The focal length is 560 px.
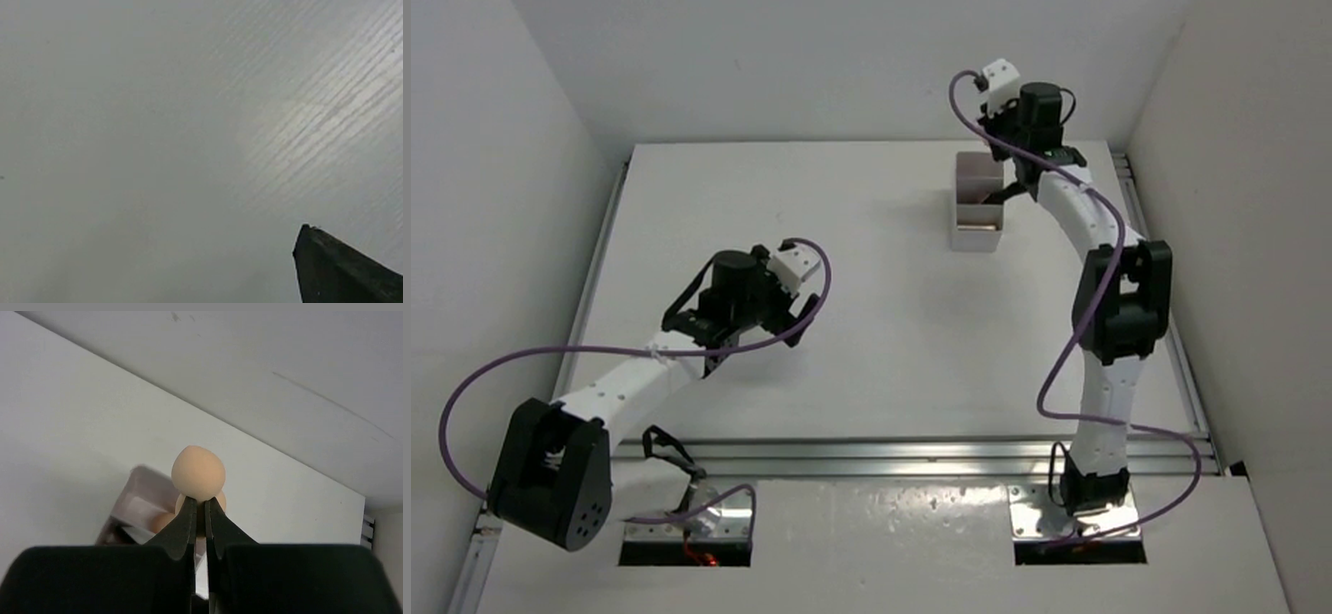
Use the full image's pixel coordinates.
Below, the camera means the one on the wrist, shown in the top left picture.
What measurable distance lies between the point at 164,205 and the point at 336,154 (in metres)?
0.082

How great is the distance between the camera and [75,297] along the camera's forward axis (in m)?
0.259

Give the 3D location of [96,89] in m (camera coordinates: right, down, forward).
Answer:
(-0.052, -0.030, 0.271)

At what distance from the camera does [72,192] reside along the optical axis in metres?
0.265

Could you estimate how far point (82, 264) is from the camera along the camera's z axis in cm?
26.0

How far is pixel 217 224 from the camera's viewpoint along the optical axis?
10.11 inches

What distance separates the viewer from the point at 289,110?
0.854 ft

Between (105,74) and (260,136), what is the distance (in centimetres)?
8.2

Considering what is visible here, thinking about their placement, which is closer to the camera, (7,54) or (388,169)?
(388,169)

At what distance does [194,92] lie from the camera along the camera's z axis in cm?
26.6

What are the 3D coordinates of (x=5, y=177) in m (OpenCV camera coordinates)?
(-0.098, 0.013, 0.270)

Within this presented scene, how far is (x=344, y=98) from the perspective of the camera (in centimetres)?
25.9

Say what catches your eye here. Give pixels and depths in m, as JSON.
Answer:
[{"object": "table", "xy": [170, 12], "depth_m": 0.272}]

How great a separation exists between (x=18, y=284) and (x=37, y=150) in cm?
6.6

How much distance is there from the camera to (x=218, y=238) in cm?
25.6
